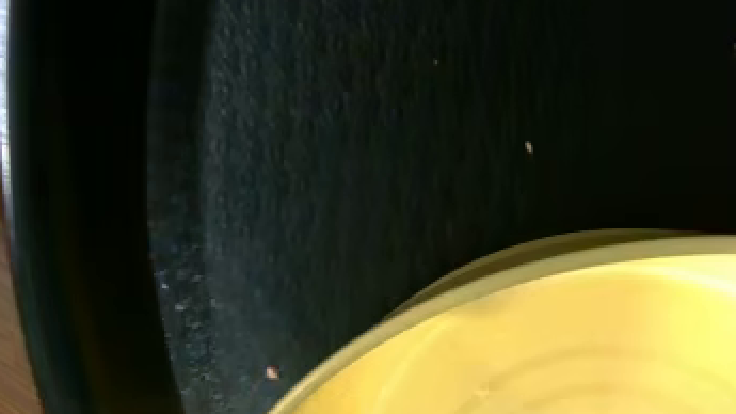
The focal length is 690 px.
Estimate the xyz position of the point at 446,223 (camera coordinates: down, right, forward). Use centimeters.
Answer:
(0.3, 1.3, 11.9)

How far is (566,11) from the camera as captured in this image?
10.9 centimetres

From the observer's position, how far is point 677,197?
113mm

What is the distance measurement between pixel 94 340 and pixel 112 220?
21mm

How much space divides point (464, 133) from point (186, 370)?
7.0cm

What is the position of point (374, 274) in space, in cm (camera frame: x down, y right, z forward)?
(1.2, 0.1, 12.3)

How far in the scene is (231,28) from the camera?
0.12 metres

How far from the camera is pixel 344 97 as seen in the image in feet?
0.38

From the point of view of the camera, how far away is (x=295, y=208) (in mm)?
122

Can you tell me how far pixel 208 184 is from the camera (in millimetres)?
123

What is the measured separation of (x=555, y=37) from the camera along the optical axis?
110 mm

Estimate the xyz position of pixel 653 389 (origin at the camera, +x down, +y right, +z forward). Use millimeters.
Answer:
(29, 45, 113)

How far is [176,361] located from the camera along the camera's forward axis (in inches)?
5.21

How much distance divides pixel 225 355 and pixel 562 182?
0.07m

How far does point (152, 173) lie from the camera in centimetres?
12.4

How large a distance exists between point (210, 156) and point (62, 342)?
41 millimetres

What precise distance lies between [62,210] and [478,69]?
0.234 ft

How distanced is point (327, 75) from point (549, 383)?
2.45 inches
